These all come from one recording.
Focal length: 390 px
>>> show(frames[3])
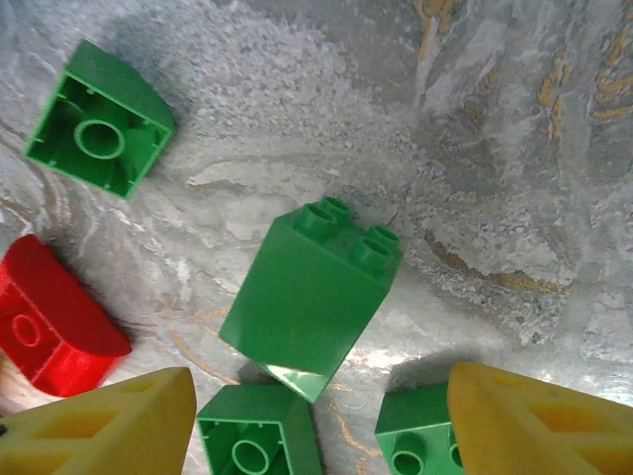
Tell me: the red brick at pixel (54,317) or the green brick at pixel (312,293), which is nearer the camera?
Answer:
the green brick
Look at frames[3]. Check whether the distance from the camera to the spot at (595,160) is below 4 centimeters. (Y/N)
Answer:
N
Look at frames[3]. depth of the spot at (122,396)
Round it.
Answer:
7 centimeters
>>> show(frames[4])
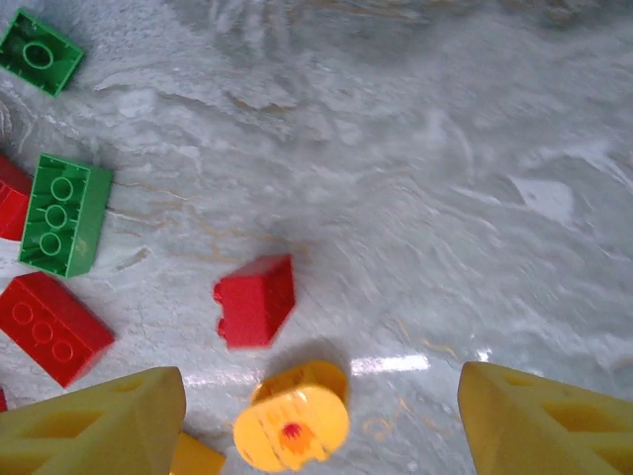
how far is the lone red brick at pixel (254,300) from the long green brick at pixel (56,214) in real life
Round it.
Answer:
14 centimeters
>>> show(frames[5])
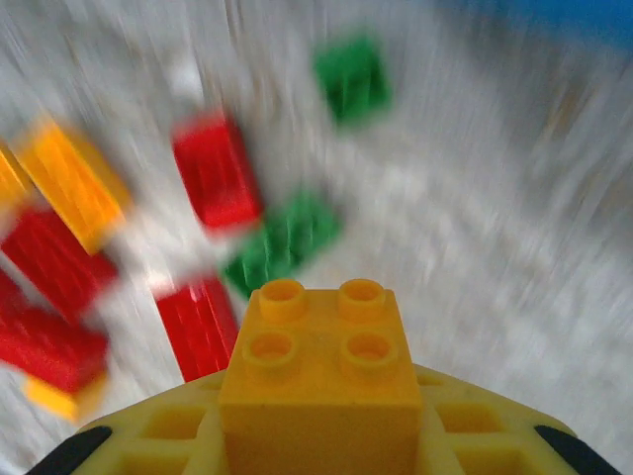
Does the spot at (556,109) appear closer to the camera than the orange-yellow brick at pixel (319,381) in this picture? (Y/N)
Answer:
N
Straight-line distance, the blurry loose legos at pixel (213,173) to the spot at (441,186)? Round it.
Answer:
12 centimeters
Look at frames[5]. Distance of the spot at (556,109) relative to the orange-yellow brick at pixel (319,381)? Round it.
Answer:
19 centimeters
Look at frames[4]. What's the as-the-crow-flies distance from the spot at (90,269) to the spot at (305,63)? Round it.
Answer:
18 centimeters
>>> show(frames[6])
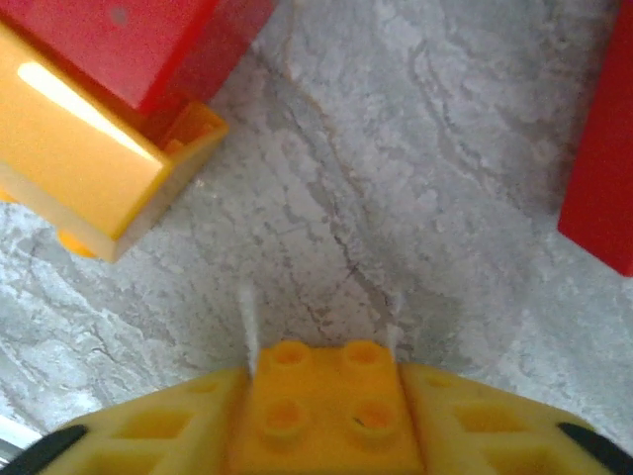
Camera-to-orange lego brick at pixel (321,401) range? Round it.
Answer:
7 centimeters
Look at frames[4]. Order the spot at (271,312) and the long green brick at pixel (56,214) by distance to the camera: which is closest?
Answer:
the spot at (271,312)
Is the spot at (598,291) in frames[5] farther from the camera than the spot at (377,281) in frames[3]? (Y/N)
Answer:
Y
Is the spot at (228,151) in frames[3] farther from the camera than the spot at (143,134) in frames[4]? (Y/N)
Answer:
N
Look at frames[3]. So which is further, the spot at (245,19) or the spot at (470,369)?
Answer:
the spot at (245,19)
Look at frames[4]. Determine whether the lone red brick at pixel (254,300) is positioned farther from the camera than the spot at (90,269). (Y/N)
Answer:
N
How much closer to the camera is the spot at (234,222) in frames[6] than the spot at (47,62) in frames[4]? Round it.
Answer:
13 centimeters
